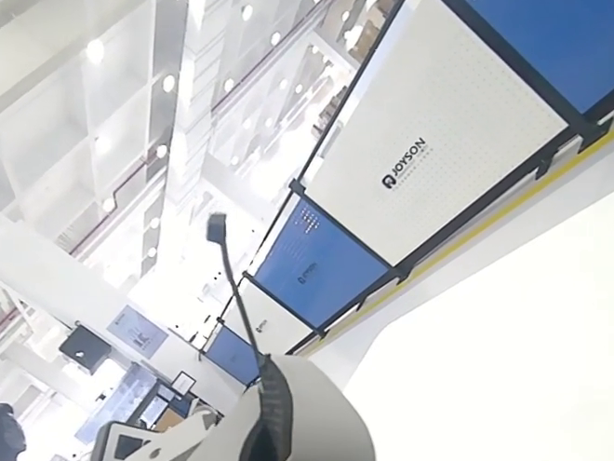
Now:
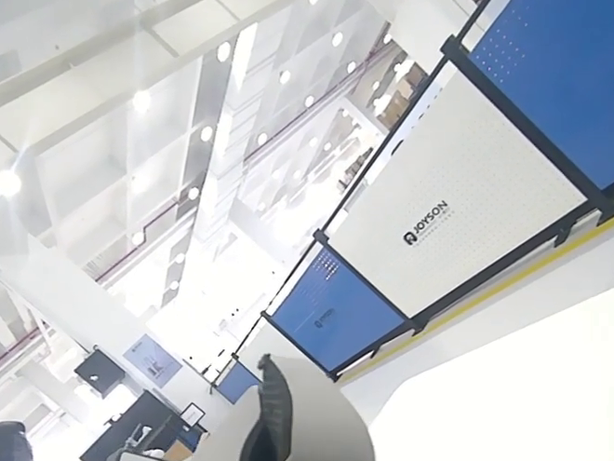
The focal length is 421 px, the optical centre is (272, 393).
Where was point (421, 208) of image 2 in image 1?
[398, 148]
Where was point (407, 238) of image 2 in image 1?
[386, 182]
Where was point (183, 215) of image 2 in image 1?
[153, 176]
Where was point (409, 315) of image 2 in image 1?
[393, 263]
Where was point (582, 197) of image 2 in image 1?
[563, 123]
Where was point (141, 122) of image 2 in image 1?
[97, 75]
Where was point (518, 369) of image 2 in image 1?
[493, 302]
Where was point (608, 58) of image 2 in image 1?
out of view
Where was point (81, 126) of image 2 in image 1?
[32, 84]
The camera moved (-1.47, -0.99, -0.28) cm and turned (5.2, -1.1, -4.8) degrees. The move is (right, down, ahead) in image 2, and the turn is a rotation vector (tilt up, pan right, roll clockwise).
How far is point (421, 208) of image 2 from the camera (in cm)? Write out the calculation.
Same point in image 1: (398, 148)
Lens distortion: small
Corrected for the turn = (398, 148) rotated by (-5.2, 1.1, 4.8) degrees = (419, 206)
Parallax in x = 419 - 421 = -2 px, too small to triangulate
Depth by eye ≈ 258.4 cm
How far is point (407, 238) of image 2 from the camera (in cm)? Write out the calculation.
Same point in image 1: (386, 182)
Lens distortion: small
Corrected for the turn = (386, 182) rotated by (-5.2, 1.1, 4.8) degrees = (405, 237)
Parallax in x = 405 - 407 = -2 px, too small to triangulate
Depth by eye ≈ 279.0 cm
